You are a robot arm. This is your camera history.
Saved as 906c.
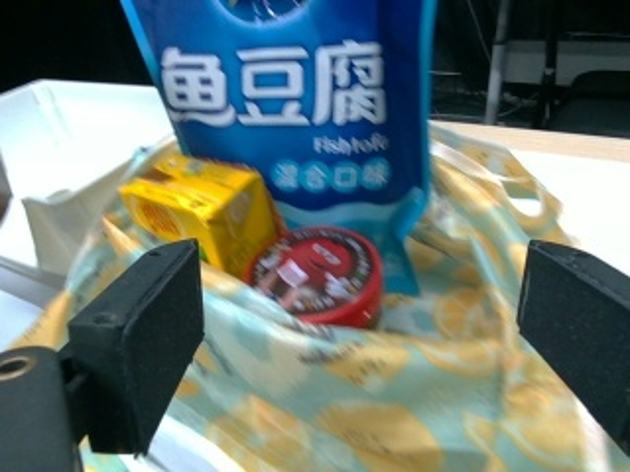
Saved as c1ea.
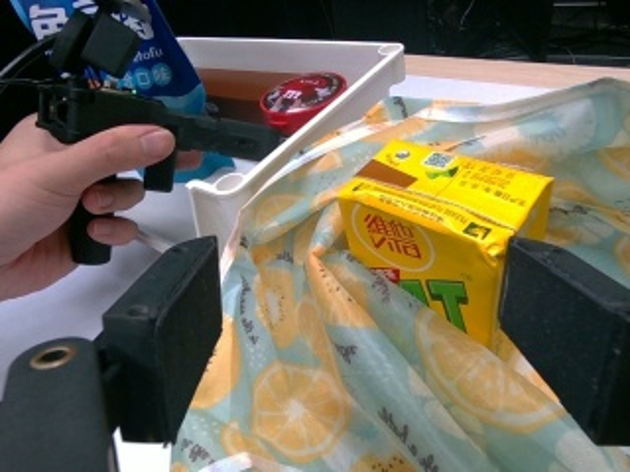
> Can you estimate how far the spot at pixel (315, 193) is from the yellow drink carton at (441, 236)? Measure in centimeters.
9.2
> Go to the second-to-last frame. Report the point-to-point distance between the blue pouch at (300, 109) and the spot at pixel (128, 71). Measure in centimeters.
154.5
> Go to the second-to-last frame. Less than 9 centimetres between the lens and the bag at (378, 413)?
nope
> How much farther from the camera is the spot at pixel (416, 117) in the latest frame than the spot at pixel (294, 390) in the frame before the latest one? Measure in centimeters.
4.4
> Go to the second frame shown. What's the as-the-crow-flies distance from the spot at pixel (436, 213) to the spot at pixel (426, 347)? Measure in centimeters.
4.8
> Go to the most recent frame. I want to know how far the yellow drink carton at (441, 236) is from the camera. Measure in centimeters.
13.5
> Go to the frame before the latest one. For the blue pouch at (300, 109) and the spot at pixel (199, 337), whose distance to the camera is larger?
blue pouch at (300, 109)
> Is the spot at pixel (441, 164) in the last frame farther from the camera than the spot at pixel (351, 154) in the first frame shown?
nope
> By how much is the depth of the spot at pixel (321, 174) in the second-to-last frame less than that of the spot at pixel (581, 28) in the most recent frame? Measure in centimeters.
157.6
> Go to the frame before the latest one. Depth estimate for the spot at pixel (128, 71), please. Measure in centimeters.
151.1
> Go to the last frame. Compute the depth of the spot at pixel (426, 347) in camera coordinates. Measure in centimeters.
14.8
